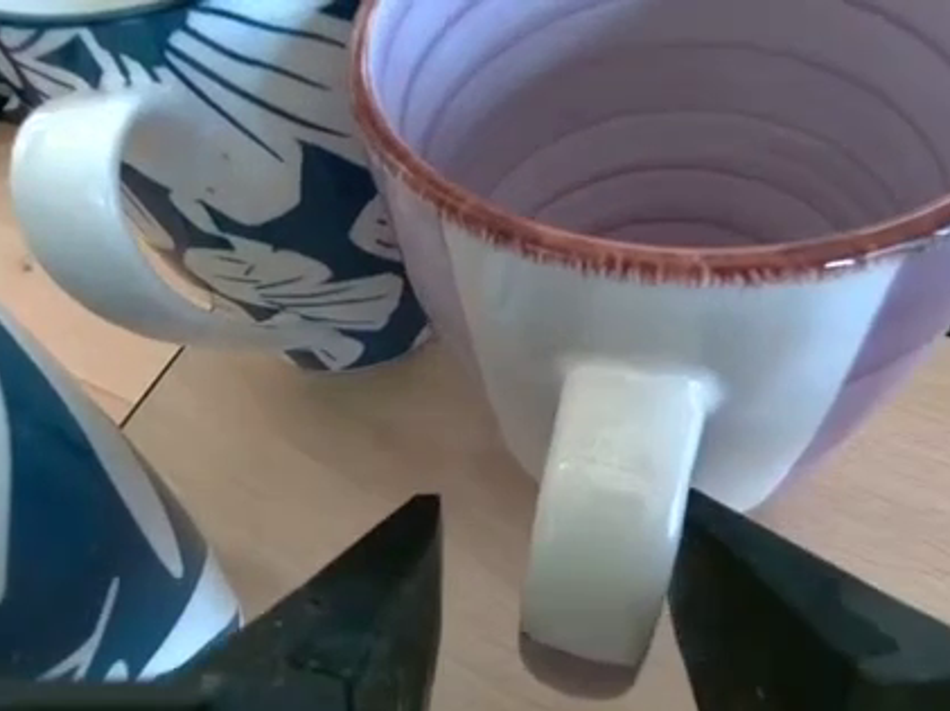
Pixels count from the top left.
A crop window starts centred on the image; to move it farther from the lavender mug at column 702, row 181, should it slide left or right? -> left
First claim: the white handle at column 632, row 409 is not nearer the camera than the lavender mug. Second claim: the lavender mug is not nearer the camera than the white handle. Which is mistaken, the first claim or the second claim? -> the first claim
